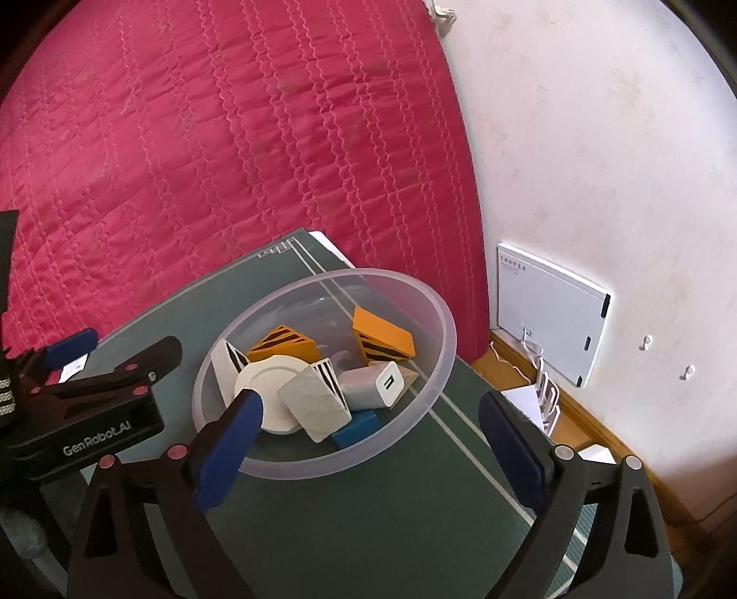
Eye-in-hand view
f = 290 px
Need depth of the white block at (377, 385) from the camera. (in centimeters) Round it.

Maybe 17 cm.

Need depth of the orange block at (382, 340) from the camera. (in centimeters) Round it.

Maybe 22 cm.

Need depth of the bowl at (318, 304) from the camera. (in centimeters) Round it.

Maybe 31 cm.

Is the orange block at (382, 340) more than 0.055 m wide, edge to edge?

No

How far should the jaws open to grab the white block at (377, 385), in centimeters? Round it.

Somewhere near 3 cm.

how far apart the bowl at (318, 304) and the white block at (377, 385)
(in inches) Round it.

I'd say 7 in.

